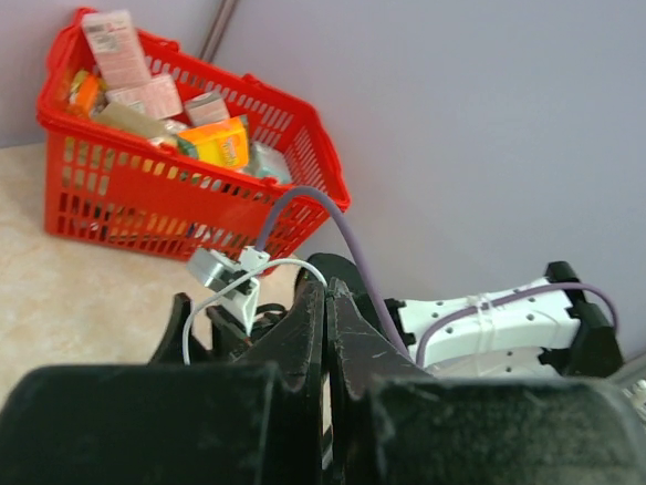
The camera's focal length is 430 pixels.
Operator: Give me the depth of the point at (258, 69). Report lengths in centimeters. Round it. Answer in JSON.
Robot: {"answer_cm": 90}
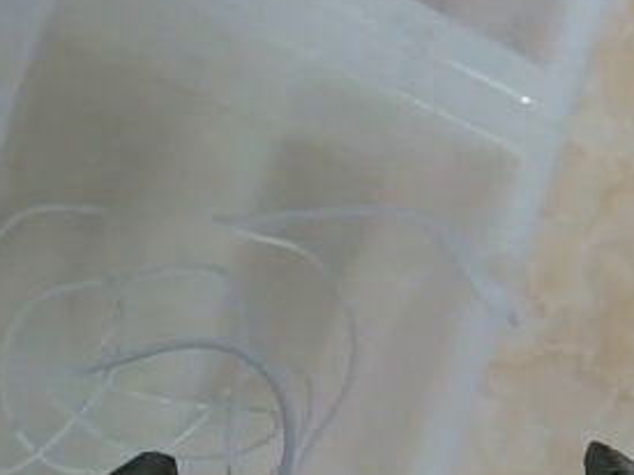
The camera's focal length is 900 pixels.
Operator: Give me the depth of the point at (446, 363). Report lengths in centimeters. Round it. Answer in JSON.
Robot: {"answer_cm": 20}
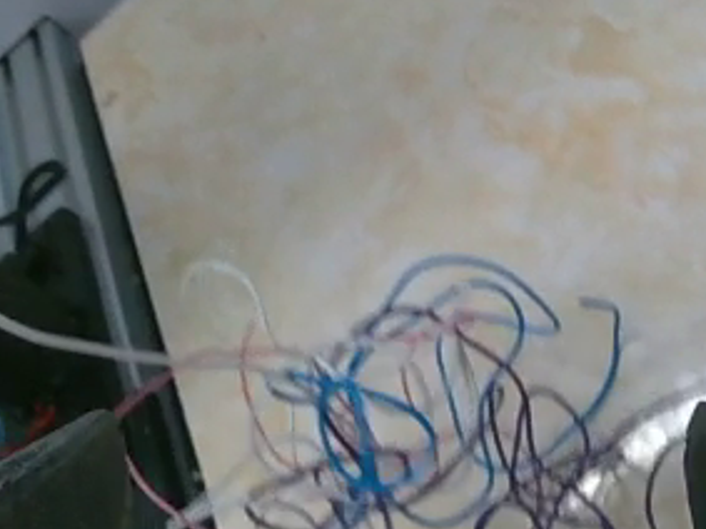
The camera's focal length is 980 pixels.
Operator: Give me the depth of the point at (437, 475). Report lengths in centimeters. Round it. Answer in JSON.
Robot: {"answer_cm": 35}
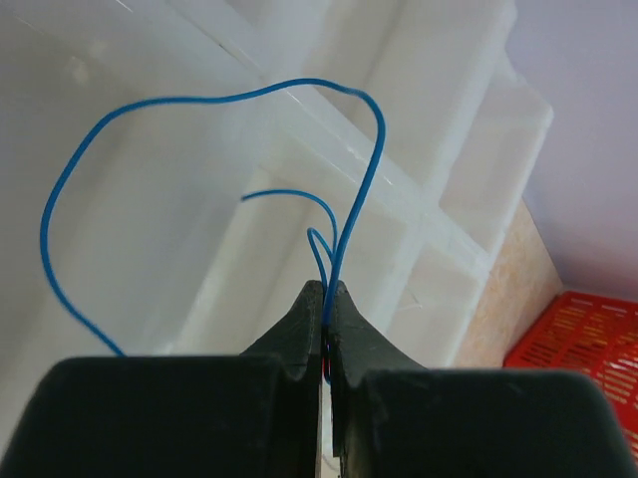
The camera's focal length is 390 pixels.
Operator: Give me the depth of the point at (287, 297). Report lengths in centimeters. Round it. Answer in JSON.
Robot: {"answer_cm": 26}
